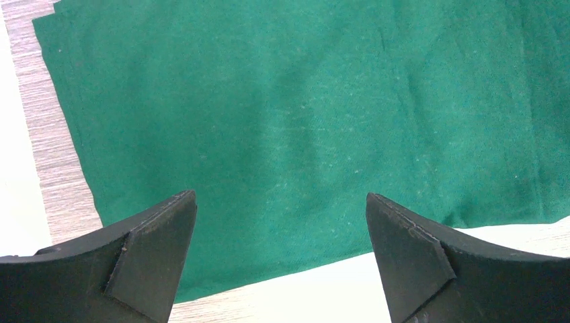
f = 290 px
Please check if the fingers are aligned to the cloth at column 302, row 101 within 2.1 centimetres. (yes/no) no
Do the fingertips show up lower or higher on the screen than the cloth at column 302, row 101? lower
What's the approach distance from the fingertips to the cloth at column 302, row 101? 129 millimetres
